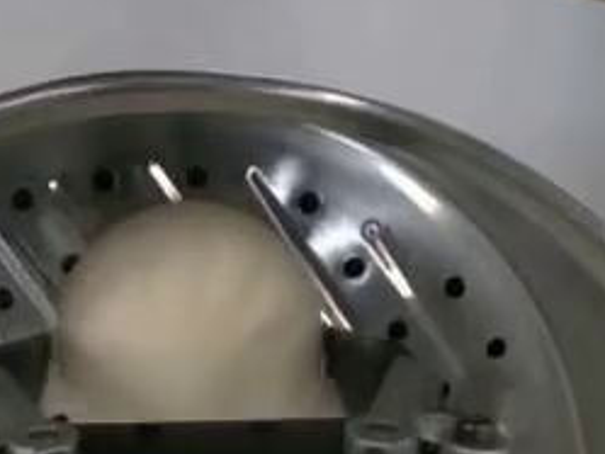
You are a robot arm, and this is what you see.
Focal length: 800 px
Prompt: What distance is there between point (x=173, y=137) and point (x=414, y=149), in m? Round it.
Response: Around 0.08 m.

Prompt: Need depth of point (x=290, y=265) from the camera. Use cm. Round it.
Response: Around 25 cm.

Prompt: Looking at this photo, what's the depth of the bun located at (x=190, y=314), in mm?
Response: Around 232 mm.

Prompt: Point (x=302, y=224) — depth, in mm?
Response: Around 251 mm.

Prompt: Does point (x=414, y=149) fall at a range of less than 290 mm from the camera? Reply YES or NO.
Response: YES.

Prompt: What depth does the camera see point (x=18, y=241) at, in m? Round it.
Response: Around 0.23 m.

